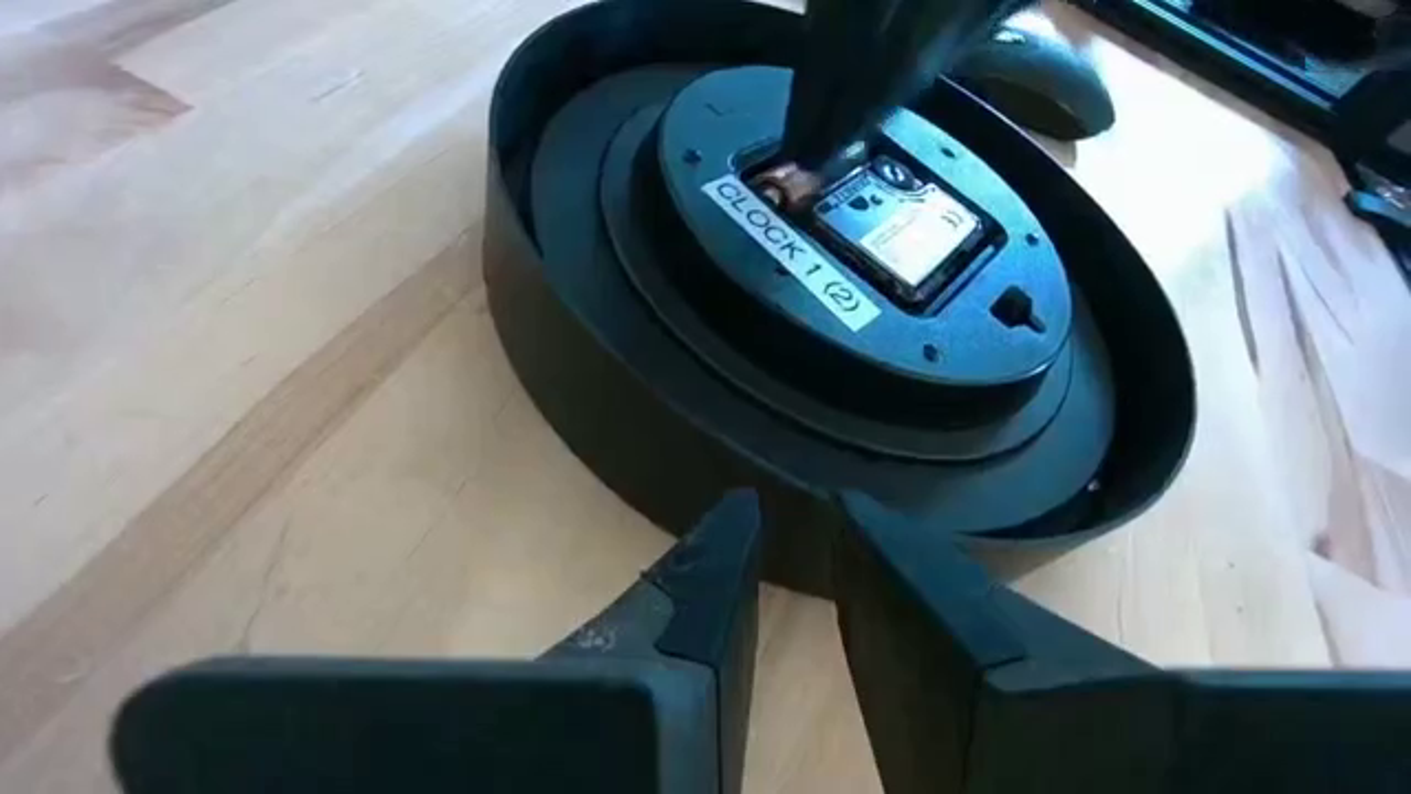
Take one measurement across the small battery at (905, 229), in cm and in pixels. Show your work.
Physical span ≈ 3.8 cm
Edge pixels: (849, 176), (953, 274)
Span in pixels = √((953 − 849)² + (274 − 176)²) = 143 px
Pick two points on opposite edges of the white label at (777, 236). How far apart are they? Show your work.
Physical span ≈ 5.0 cm
Edge pixels: (716, 179), (868, 321)
Span in pixels = √((868 − 716)² + (321 − 179)²) = 208 px
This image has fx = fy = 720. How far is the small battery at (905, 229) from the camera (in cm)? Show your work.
Distance from the camera = focal length × physical span / span in pixels = 720 × 3.8 / 143 = 19.1 cm
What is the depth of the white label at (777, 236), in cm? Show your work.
Distance from the camera = focal length × physical span / span in pixels = 720 × 5.0 / 208 = 17.3 cm
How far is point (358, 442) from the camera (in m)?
0.14
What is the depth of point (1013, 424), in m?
0.17
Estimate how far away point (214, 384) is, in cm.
13.8
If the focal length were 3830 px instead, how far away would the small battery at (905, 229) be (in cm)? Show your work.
Distance from the camera = focal length × physical span / span in pixels = 3830 × 3.8 / 143 = 101.8 cm
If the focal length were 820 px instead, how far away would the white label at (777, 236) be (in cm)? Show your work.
Distance from the camera = focal length × physical span / span in pixels = 820 × 5.0 / 208 = 19.7 cm
